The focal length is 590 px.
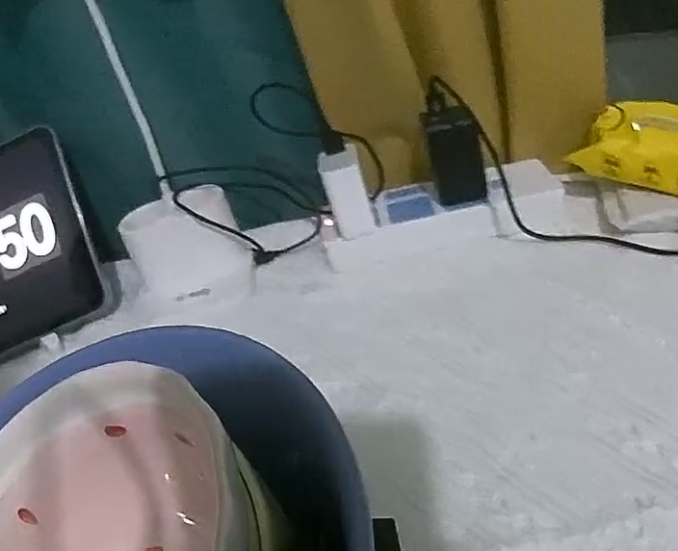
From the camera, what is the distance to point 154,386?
0.474 feet

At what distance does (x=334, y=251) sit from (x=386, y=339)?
0.326 feet

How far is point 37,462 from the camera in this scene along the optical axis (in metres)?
0.154

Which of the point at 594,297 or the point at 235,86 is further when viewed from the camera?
the point at 235,86

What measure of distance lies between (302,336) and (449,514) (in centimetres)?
17.3

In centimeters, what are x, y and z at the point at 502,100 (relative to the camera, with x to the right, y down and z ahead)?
(13.1, -14.6, 45.8)

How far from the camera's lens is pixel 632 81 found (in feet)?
2.164

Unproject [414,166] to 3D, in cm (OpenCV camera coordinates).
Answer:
(6.3, -9.3, 49.1)

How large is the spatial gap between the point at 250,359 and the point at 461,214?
1.029 ft

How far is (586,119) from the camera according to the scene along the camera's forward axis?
44.7 cm

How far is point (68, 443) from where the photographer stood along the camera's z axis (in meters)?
0.156

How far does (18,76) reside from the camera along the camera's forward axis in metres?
0.448

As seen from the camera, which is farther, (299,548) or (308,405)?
(308,405)

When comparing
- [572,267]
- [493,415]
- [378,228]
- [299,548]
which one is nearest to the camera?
[299,548]

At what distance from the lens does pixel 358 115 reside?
1.551 feet

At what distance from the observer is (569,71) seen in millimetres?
421

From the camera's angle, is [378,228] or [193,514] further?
[378,228]

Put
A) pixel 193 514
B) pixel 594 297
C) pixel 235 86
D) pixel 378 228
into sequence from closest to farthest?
1. pixel 193 514
2. pixel 594 297
3. pixel 378 228
4. pixel 235 86

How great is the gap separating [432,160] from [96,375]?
0.318 meters

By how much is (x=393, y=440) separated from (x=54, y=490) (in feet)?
0.597

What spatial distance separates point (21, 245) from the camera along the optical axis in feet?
1.501

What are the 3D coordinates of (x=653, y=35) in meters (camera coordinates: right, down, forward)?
(0.386, -0.316, 0.626)

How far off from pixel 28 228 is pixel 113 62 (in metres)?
0.163
